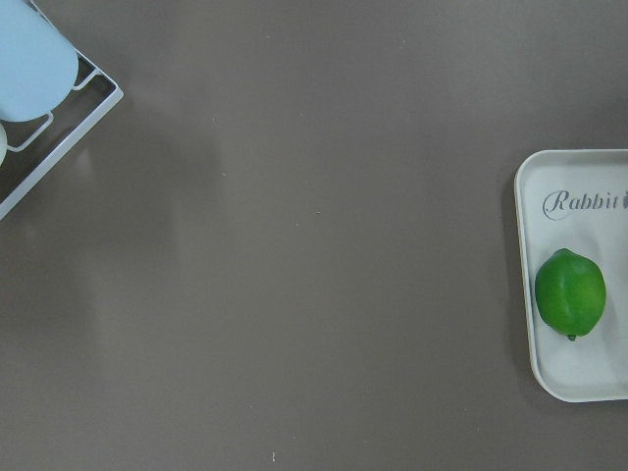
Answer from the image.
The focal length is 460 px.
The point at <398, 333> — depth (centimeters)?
39.0 centimeters

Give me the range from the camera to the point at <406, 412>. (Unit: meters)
0.381 meters

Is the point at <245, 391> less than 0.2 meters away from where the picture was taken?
No

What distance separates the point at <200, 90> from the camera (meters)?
0.408 meters

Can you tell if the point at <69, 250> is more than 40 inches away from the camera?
No

